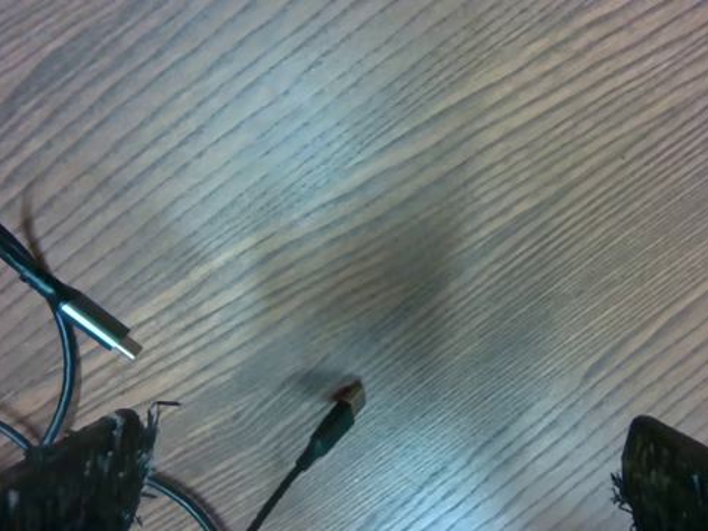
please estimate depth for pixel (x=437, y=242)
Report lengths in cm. Close to 25 centimeters.
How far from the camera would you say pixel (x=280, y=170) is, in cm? Depth: 24 centimeters.
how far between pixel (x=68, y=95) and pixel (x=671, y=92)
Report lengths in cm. About 31 centimeters.
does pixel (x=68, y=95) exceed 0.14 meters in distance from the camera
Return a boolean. True
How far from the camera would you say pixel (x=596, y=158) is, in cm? It's about 25 centimeters away.
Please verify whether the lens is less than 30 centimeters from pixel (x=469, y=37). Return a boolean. True
